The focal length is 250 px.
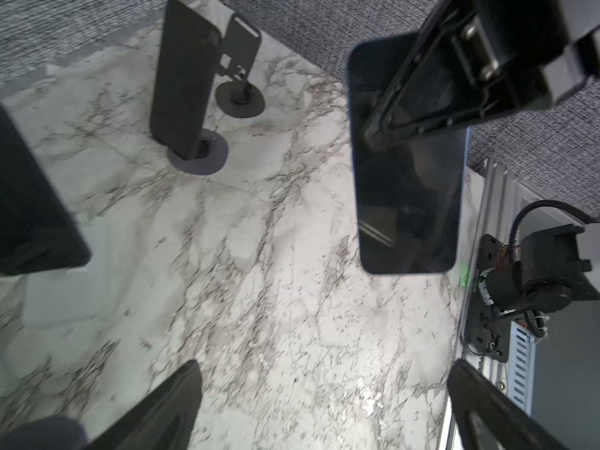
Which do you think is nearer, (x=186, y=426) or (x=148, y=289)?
(x=186, y=426)

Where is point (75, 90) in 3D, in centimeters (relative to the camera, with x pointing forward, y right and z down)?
(40.6, -32.3, -18.3)

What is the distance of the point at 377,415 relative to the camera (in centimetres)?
29.4

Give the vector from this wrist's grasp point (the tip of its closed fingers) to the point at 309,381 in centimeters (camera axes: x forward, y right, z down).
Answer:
(20.5, 0.4, 12.3)

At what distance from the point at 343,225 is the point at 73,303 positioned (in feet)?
1.103

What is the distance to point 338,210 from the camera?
1.337 ft

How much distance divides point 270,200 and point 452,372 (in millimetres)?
332

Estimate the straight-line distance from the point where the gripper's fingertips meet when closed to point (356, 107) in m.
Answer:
0.136

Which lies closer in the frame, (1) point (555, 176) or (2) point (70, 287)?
(2) point (70, 287)

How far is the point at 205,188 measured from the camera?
14.94 inches

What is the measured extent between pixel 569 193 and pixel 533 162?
0.108 meters

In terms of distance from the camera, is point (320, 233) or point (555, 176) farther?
point (555, 176)

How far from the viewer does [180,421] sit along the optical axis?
85mm

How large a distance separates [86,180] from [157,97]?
13.8 cm

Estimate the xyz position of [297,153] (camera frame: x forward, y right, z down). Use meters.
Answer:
(0.439, -0.001, -0.114)

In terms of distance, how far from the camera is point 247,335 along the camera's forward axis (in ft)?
1.009

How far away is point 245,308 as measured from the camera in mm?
320

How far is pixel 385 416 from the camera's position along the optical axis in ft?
0.968

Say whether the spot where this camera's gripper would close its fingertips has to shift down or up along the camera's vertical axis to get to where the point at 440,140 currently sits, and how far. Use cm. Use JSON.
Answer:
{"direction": "up", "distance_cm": 10.1}

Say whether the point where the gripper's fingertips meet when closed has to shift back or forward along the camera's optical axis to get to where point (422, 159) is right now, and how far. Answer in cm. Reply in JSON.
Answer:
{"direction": "forward", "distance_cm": 5.9}

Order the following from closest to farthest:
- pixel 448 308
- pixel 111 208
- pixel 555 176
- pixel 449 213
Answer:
pixel 449 213 < pixel 111 208 < pixel 448 308 < pixel 555 176

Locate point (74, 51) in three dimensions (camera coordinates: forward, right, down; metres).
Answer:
(0.455, -0.363, -0.263)

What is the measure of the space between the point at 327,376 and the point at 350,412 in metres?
0.045

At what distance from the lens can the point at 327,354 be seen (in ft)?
1.026

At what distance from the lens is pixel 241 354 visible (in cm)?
29.8

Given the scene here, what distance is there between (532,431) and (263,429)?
0.284 metres

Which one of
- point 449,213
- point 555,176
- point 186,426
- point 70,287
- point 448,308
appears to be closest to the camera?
point 186,426
